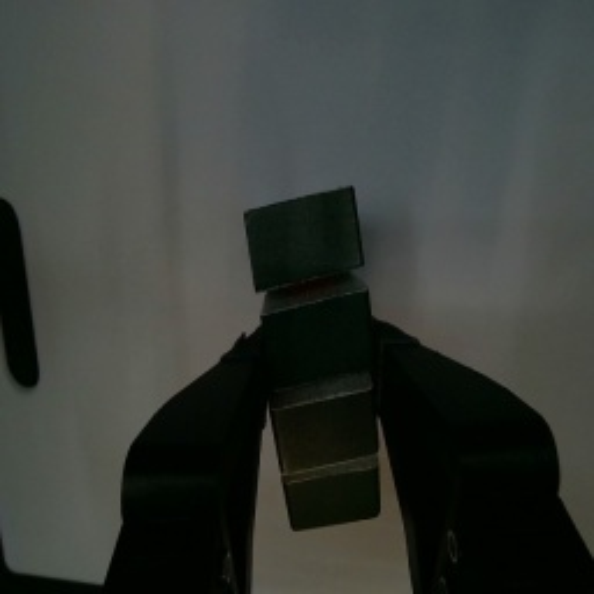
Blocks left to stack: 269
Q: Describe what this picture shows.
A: A dimly lit view of a black gripper with its fingers on either side of a column of dark, box-shaped blocks, above a pale surface.
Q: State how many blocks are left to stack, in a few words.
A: 269 blocks left
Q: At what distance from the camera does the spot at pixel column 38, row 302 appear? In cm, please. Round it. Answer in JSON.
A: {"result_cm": 21}
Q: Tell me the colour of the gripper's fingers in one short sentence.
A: The gripper's fingers are black.
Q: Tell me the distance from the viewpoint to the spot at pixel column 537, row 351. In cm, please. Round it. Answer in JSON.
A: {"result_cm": 18}
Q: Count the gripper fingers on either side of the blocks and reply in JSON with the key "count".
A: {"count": 2}
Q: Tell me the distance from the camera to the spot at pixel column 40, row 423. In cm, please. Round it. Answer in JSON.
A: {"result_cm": 23}
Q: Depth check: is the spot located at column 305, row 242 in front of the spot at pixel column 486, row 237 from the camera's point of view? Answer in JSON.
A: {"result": true}
